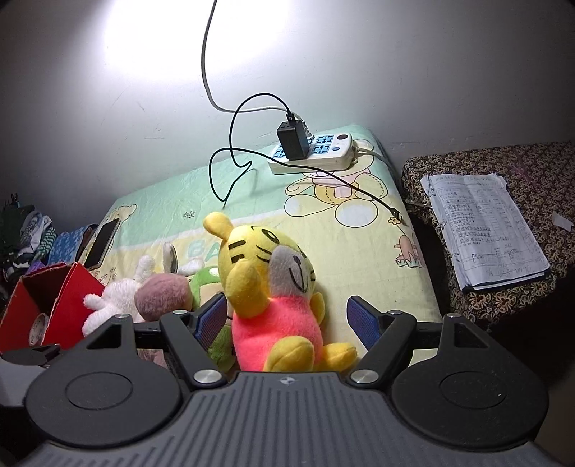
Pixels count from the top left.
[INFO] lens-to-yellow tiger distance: 8.8 inches.
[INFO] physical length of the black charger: 3.4 inches.
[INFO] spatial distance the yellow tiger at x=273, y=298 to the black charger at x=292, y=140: 12.6 inches.
